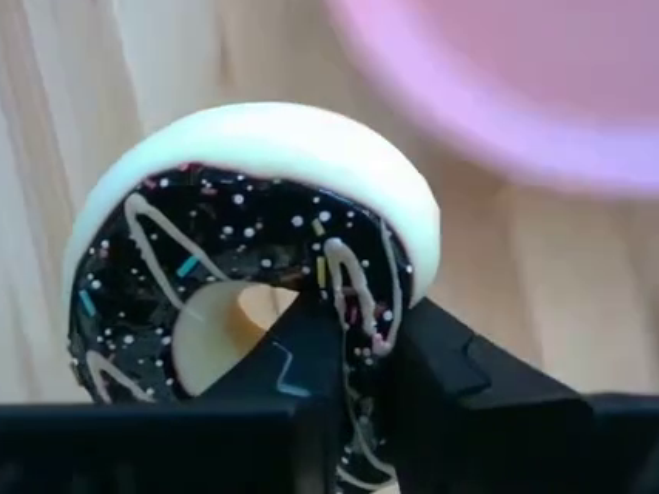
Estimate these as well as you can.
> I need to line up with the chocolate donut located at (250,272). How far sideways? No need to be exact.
With respect to the gripper tips, the lateral displacement of the chocolate donut located at (250,272) is 0.02 m left.
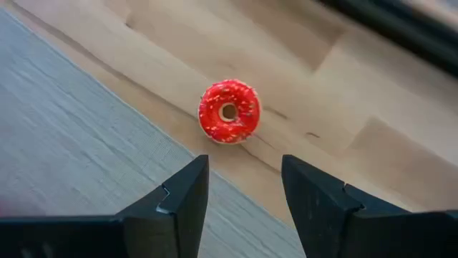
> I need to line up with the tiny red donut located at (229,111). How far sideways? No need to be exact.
With respect to the gripper tips, the lateral displacement of the tiny red donut located at (229,111) is 0.01 m left.
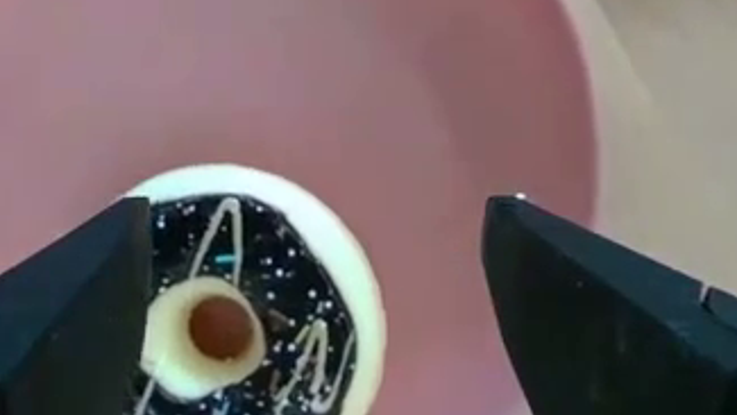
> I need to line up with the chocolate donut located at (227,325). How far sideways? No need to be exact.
With respect to the gripper tips, the lateral displacement of the chocolate donut located at (227,325) is 0.02 m left.
